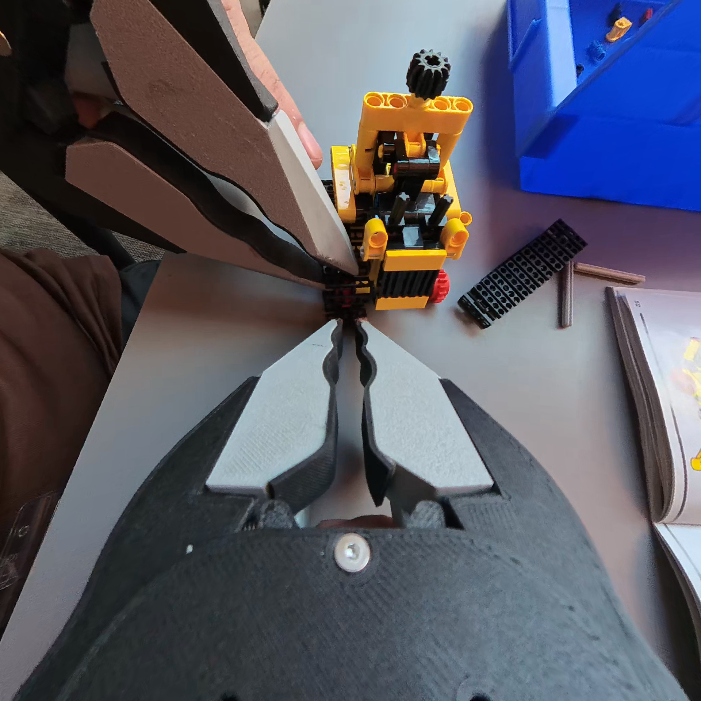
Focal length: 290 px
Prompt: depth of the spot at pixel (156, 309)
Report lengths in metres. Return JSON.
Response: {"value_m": 0.15}

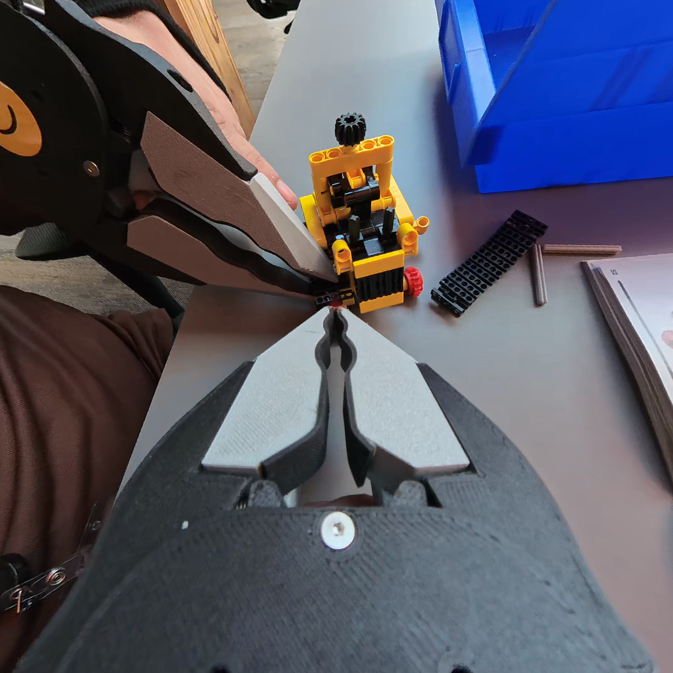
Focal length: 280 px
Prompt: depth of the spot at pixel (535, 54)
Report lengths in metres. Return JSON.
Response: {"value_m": 0.12}

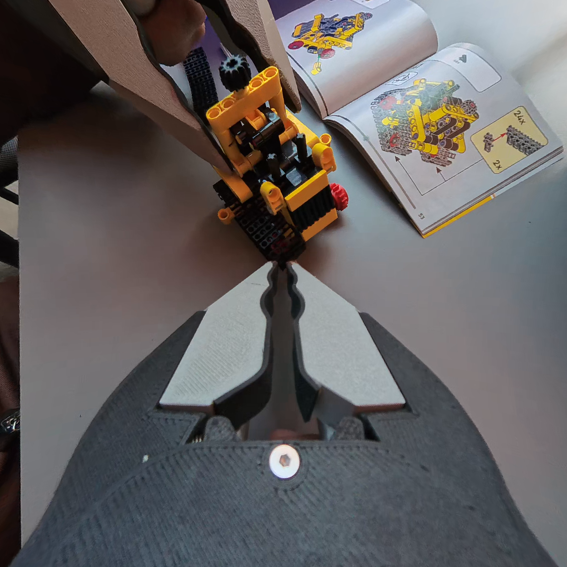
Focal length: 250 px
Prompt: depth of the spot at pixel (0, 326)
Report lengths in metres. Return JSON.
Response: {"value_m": 0.26}

